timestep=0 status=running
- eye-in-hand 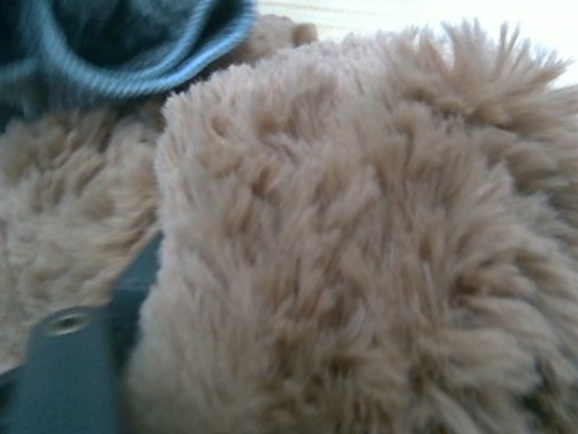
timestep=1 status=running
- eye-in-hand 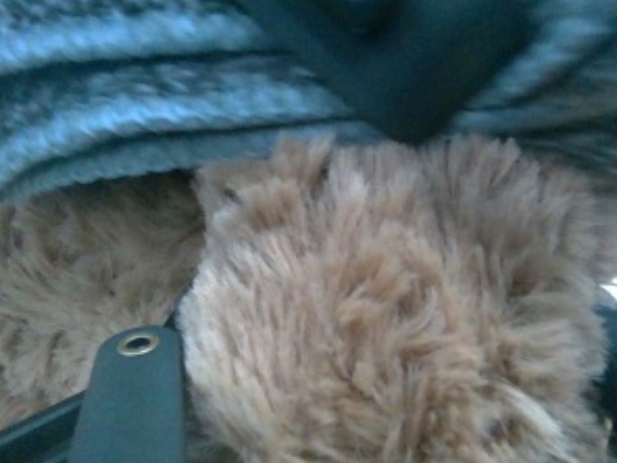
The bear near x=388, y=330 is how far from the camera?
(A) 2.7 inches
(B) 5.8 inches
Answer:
(A)
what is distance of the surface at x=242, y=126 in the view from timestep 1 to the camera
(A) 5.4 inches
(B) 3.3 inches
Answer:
(B)
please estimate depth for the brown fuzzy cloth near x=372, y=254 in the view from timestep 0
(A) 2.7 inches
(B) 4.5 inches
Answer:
(A)
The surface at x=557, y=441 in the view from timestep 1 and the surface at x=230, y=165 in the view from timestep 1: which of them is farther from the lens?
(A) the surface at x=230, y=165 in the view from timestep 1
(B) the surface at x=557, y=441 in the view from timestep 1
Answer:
(A)
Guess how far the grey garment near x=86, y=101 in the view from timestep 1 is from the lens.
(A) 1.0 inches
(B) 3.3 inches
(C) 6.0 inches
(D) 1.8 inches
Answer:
(B)
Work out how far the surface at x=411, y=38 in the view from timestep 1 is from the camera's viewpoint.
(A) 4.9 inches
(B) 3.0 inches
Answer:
(B)
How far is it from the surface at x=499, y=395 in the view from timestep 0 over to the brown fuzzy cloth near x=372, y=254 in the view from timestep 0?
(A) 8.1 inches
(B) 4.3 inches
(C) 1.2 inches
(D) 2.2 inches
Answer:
(C)
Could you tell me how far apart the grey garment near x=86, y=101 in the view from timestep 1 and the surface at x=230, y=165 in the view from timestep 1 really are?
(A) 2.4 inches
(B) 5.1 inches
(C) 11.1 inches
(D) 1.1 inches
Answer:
(D)
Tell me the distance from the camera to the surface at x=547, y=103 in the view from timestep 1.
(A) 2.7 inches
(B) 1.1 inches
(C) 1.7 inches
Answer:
(A)
